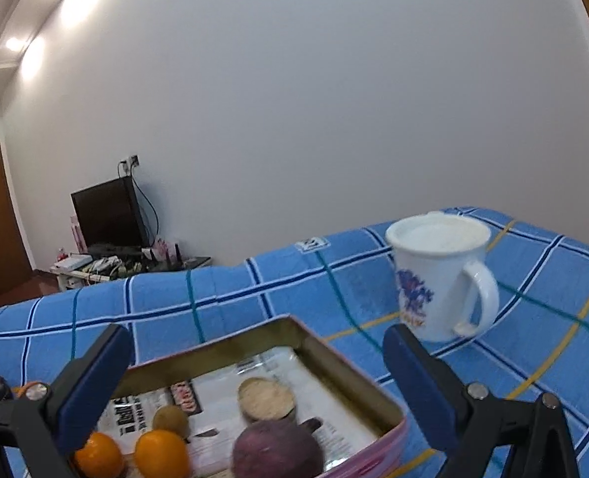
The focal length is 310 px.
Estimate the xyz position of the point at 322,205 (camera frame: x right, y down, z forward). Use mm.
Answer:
(114, -136, 1249)

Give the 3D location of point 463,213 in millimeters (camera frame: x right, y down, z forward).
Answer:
(245, -36, 388)

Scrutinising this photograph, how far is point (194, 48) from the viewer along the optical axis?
121.1cm

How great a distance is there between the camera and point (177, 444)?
0.145 m

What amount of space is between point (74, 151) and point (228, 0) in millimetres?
1713

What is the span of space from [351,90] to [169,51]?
0.980 meters

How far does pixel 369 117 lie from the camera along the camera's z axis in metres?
1.044

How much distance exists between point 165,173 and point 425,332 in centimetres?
159.5

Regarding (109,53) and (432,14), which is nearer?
(432,14)

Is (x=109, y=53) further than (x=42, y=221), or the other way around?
(x=42, y=221)

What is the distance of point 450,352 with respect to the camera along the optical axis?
8.87 inches

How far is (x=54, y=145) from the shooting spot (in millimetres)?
1993

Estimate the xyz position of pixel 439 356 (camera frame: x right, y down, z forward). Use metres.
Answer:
(0.126, 0.098, 0.225)

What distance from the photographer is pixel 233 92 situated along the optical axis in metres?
1.222

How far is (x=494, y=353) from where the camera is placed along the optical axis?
0.677 ft

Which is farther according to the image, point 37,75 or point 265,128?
point 37,75

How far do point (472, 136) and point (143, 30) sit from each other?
1.729 meters

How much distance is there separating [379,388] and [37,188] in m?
3.638

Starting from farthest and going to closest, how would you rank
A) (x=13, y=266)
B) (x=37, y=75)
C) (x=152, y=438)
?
1. (x=13, y=266)
2. (x=37, y=75)
3. (x=152, y=438)

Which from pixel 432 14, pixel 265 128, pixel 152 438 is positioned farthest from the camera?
pixel 265 128

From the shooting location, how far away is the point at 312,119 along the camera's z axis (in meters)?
1.136

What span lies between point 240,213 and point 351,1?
107.3 cm

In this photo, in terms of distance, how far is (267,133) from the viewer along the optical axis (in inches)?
48.53
